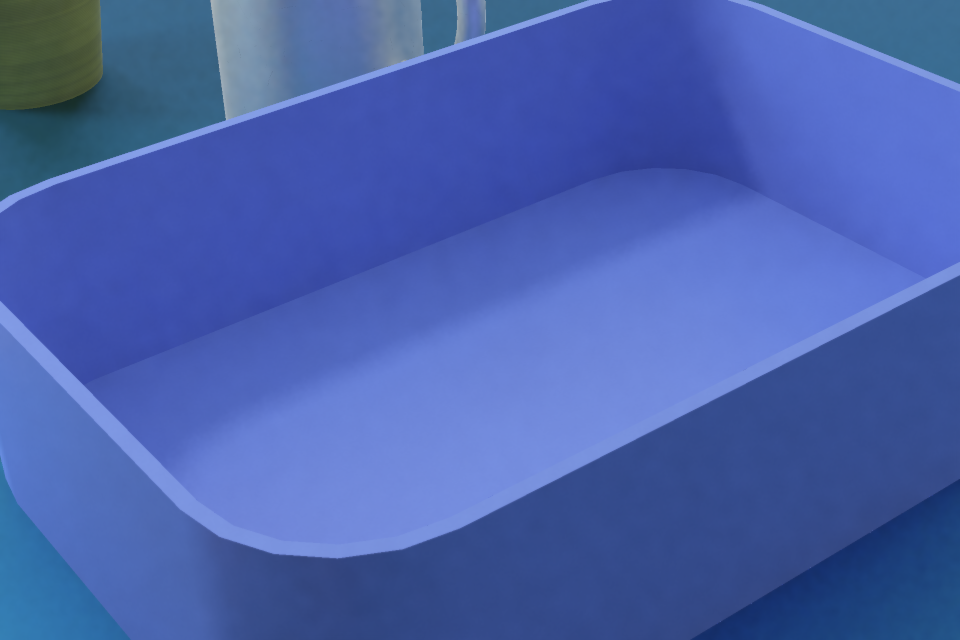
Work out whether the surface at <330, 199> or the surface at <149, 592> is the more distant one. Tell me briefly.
The farther one is the surface at <330, 199>.
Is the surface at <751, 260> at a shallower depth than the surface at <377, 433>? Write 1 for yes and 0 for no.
0
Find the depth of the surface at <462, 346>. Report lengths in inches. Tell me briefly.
About 19.7 in.
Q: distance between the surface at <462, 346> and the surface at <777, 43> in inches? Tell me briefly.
They're about 5.7 in apart.
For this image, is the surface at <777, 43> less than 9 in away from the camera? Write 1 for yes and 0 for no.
0
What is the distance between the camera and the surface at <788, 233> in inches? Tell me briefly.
The surface at <788, 233> sits about 21.7 in away.
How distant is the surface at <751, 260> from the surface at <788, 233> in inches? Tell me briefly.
Just about 0.9 in.
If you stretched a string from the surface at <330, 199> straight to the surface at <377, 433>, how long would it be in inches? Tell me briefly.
Estimated: 3.5 in.
